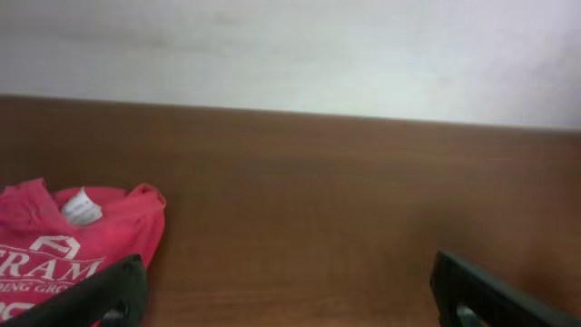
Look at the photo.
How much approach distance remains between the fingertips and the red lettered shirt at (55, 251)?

Still 0.147 meters.

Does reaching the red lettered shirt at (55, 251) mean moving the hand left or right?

The answer is left.

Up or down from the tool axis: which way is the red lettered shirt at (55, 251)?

It's down in the gripper's frame.

